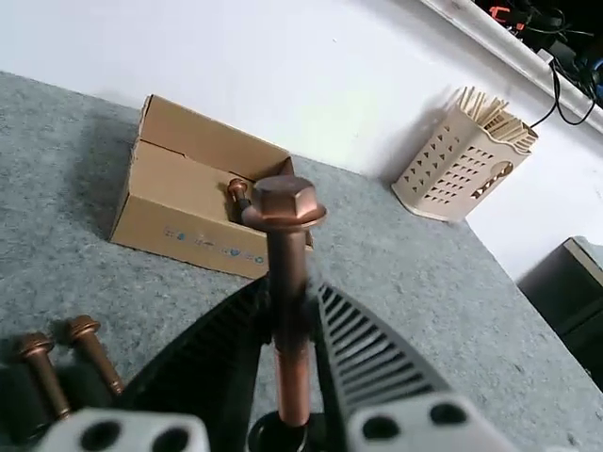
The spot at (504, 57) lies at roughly fifty-six centimetres from the camera.
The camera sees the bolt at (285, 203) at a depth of ten centimetres.
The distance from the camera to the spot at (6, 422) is twenty centimetres.
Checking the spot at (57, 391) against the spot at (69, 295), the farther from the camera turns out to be the spot at (69, 295).
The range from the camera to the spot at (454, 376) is forty-one centimetres.
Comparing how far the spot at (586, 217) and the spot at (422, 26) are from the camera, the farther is the spot at (586, 217).
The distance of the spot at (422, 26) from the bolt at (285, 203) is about forty-nine centimetres.
